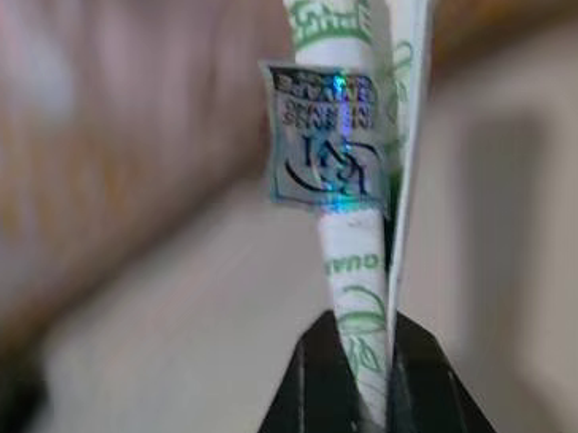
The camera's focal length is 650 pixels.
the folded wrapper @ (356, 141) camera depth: 9 centimetres
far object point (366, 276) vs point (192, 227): point (192, 227)
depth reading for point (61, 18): 17 centimetres
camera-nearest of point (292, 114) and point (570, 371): point (292, 114)
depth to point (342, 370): 8 centimetres
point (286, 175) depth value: 9 centimetres
